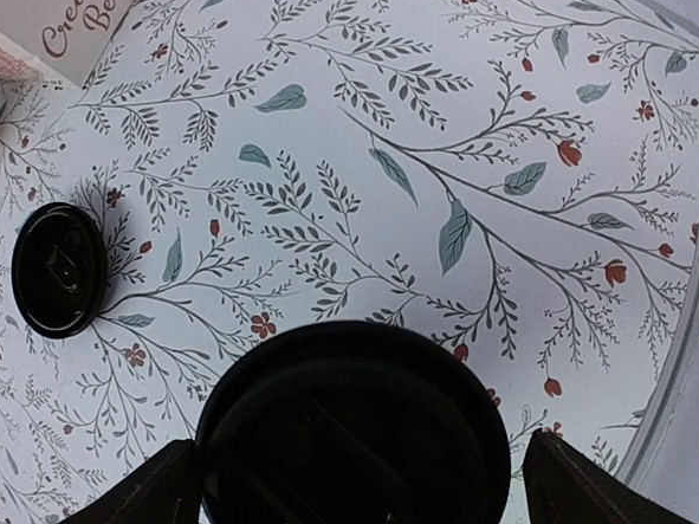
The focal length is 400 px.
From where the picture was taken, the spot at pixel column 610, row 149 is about 20 centimeters away.
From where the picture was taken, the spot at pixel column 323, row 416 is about 9 centimeters away.
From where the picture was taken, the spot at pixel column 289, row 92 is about 23 centimeters away.
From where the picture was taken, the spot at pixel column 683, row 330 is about 19 centimeters away.
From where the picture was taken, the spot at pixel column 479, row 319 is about 20 centimeters away.
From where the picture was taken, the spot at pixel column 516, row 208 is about 21 centimeters away.
